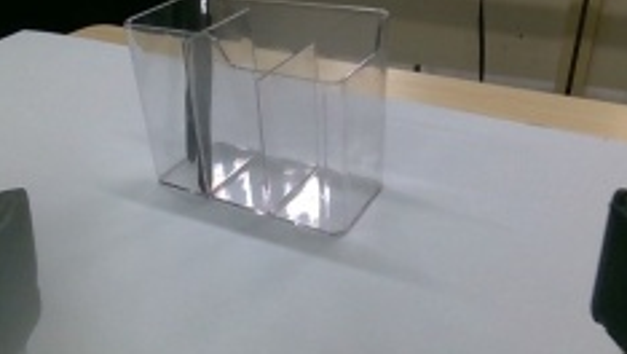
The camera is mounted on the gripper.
Input: Depth reading at the holder at (271,105)? Reply in plain English.
Output: I'd say 10.8 inches.
Input: which is deeper the point at (438,138) or the pen at (196,38)
Reply in plain English.
Output: I think the point at (438,138).
Input: which one is more distant the point at (416,140) or the point at (242,339)
Reply in plain English.
Output: The point at (416,140) is the farther one.
Input: checking depth order, the point at (325,349) or the point at (413,122) nearer the camera? Reply in plain English.
Output: The point at (325,349) is closest.
Input: Which of the point at (612,162) and the point at (285,333) is the camera farther from? Reply in plain English.
Output: I'd go with the point at (612,162).
